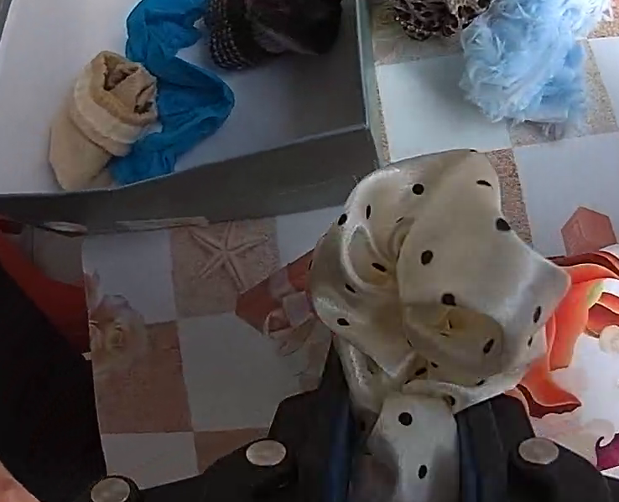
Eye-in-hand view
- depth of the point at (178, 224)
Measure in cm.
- Roughly 27.7 cm from the viewpoint.
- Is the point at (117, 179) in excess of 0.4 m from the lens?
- no
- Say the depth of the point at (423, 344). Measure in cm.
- Roughly 8.6 cm.
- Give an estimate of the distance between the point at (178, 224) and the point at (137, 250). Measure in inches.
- 1.5 in
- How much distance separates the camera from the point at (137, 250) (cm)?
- Around 29.7 cm.
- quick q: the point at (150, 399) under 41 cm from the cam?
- yes
